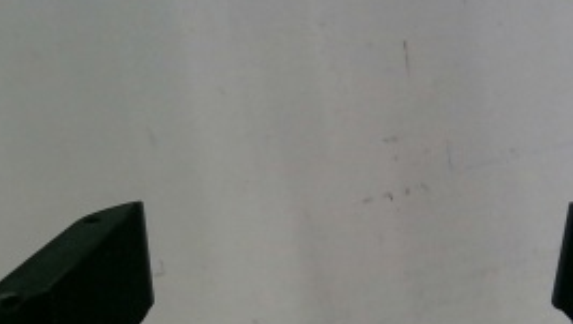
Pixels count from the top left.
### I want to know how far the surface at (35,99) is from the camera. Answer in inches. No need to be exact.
9 inches.

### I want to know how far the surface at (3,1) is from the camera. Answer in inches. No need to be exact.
8 inches.

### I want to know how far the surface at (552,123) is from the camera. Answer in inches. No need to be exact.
9 inches.

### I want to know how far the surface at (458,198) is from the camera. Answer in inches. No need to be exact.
9 inches.

